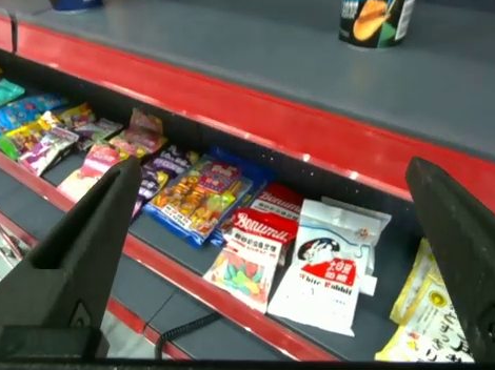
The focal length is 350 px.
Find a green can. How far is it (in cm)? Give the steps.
Location: (376, 16)
Edges: (340, 19), (409, 19)
Size in pixels = 409 - 340 = 69 px
Real size ≈ 6.1 cm
Depth = focal length · real size / size in pixels = 350 · 6.1 / 69 = 30.9 cm
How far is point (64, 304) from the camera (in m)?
0.075
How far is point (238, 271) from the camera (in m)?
0.614
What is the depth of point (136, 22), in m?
0.420
